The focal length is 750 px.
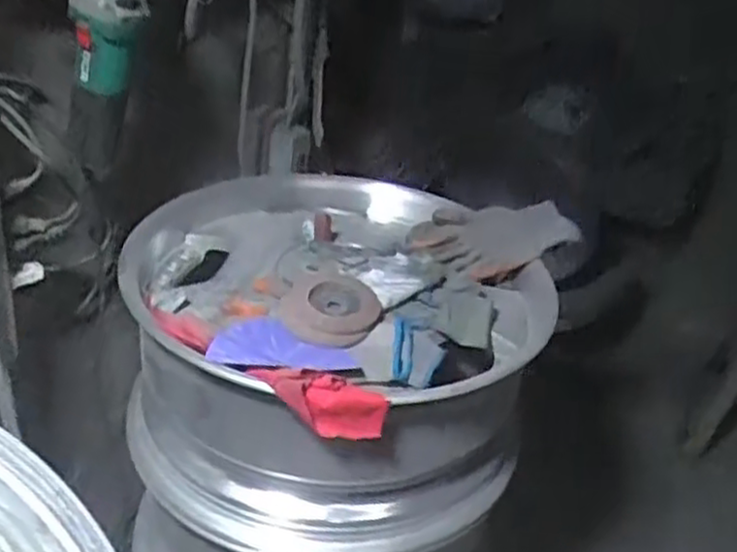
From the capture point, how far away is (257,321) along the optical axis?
29.87 inches

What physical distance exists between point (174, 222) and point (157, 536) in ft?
1.255

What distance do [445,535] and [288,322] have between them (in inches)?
11.90

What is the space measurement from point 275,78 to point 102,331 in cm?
43.9

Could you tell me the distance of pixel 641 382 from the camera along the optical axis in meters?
1.780

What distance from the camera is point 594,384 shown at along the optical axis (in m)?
1.761

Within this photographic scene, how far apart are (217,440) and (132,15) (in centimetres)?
44.4

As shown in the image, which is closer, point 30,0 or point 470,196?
point 30,0

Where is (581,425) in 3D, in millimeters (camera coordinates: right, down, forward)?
(503, 354, 1780)

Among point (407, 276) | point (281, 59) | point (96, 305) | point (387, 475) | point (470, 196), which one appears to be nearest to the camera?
point (387, 475)

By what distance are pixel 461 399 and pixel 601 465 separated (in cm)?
122.6

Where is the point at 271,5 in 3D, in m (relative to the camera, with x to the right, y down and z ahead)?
(-0.135, -0.376, 1.047)

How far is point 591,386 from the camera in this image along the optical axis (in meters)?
1.753

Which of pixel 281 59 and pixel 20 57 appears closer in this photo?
pixel 20 57

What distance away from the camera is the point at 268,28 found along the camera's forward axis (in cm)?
105.4

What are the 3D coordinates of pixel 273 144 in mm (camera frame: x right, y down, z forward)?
(-142, -197, 1133)

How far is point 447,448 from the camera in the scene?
30.10 inches

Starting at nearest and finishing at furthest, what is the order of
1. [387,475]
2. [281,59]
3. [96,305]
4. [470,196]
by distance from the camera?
[387,475] → [96,305] → [281,59] → [470,196]

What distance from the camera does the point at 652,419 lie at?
5.890ft

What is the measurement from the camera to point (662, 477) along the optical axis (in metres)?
1.809

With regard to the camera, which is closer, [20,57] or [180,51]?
[20,57]

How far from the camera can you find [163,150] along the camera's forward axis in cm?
121.6

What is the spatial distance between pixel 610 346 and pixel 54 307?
1.231 metres
